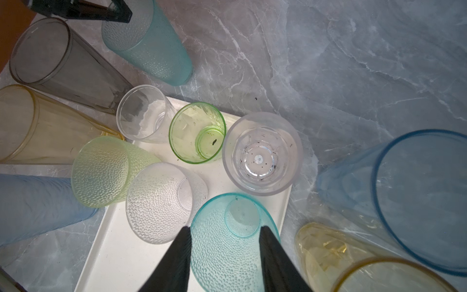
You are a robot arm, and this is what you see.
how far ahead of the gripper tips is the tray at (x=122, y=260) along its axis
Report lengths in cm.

9.4 centimetres

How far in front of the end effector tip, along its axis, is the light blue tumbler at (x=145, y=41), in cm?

16.5 centimetres

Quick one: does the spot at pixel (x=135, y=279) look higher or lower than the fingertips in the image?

lower

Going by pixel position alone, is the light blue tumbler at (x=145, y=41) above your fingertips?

yes

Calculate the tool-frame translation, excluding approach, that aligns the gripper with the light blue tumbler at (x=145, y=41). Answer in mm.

96 millimetres to the left, 99 millimetres up

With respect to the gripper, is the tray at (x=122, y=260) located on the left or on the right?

left

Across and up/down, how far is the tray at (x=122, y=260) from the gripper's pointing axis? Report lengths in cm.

16.7 centimetres to the left, 19.2 centimetres down

